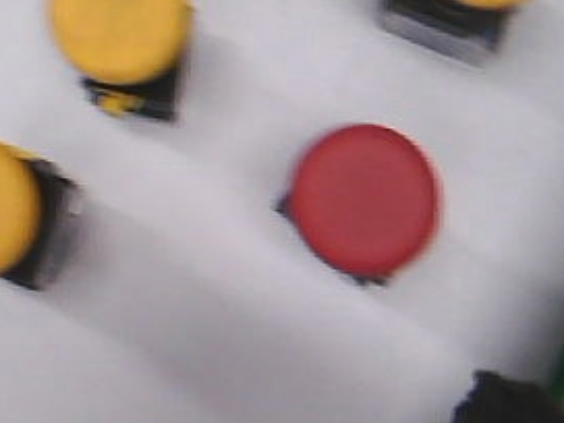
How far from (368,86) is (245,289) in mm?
78

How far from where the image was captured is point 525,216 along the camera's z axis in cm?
33.7

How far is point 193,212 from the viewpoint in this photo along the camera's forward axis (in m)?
0.34

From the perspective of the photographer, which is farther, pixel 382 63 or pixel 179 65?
pixel 382 63

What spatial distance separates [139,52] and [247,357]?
4.53 inches

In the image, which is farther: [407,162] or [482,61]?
[482,61]

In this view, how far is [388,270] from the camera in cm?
26.2

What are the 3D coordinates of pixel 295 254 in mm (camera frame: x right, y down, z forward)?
(4, 14, 334)

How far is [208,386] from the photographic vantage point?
330mm

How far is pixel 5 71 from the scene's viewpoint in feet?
1.11

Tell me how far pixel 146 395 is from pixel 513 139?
145mm

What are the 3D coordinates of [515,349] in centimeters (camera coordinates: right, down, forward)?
(7.4, 4.4, 33.4)

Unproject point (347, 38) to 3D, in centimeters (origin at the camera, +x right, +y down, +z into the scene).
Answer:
(2.1, -5.7, 34.1)

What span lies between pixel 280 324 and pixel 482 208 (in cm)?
7.5

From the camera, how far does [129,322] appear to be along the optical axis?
0.33m

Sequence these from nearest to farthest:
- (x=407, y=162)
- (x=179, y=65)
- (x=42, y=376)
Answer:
(x=407, y=162) < (x=179, y=65) < (x=42, y=376)

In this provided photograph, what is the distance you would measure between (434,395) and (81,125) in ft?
0.48

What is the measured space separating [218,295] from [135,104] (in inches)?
2.77

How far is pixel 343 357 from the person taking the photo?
1.089 ft

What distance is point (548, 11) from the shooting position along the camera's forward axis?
0.34m

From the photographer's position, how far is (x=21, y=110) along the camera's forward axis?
0.34 m

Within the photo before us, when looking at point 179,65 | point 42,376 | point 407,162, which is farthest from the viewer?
point 42,376

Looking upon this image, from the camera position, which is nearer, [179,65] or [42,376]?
[179,65]
